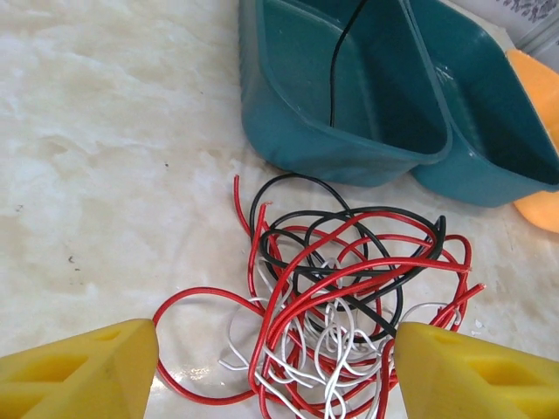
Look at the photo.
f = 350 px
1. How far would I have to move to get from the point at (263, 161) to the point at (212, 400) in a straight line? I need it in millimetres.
160 millimetres
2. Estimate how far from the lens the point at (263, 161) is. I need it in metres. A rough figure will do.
Roughly 0.26 metres from the viewpoint.
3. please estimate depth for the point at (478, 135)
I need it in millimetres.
I'd say 415 millimetres.
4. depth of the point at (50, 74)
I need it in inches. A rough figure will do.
Estimated at 8 inches.
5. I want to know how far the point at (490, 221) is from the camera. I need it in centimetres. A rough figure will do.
Approximately 36 centimetres.
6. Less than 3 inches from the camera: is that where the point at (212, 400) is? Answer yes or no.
No
